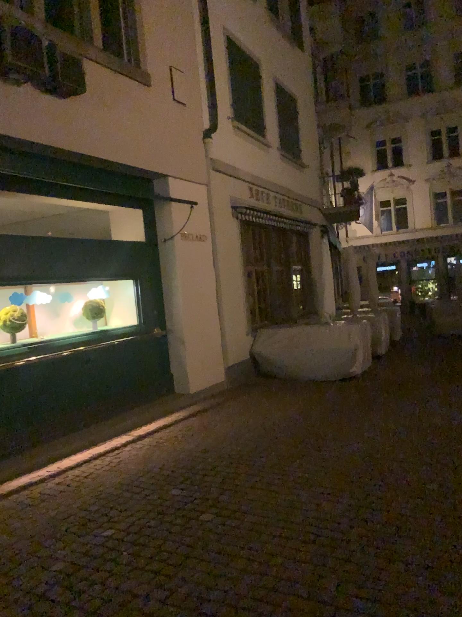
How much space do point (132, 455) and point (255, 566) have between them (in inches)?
90.8

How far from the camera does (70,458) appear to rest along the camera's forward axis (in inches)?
193

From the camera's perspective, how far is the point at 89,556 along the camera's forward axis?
3.16 m

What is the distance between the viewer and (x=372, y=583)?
273 centimetres

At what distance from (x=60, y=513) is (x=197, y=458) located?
1.42m

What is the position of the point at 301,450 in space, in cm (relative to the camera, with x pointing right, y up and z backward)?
(68, -143, -495)

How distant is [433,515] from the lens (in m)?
3.48

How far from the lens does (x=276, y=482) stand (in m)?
4.18

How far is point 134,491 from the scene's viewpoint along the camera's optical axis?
4121 millimetres

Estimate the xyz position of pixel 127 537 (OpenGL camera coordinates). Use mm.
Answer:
(-672, -1544, -3373)

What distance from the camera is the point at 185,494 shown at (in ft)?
13.2

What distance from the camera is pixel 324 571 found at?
2.86 m

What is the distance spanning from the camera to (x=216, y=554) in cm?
309

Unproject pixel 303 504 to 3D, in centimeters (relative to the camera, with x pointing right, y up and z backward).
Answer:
(53, -147, -374)
